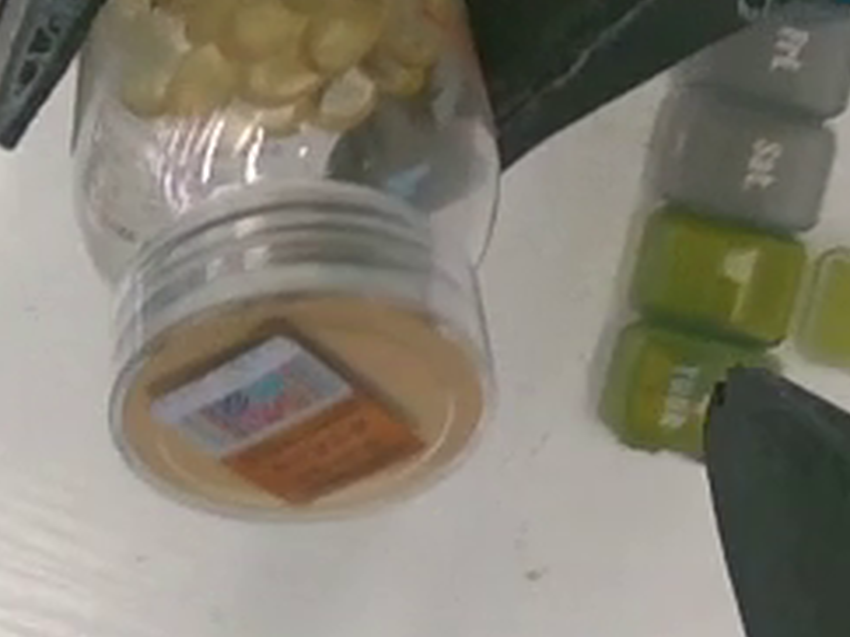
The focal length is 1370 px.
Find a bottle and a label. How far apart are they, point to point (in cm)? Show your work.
Bottle: pixel (285, 103), depth: about 14.2 cm
Label: pixel (274, 411), depth: about 13.7 cm
Gap in the image plane: about 3.1 cm
Depth gap = 14.2 - 13.7 = 0.5 cm
Total distance = sqrt(gap in the image plane^2 + depth gap^2) = sqrt(3.1^2 + 0.5^2) = 3.1 cm
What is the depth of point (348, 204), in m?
0.135
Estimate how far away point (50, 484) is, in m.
0.329
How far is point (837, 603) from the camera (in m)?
0.115
